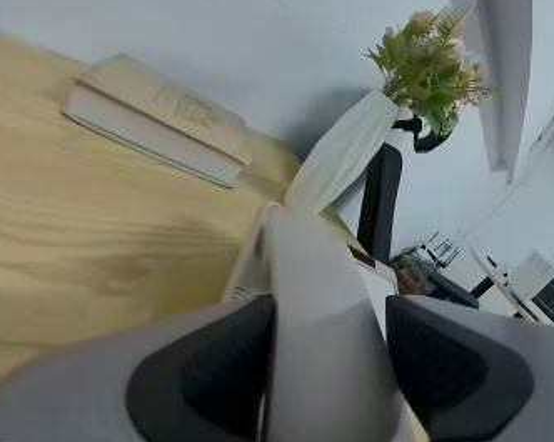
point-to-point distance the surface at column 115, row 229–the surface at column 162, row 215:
4.9 cm
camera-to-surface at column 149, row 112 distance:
25.5 cm
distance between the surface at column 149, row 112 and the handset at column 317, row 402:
29.2 cm
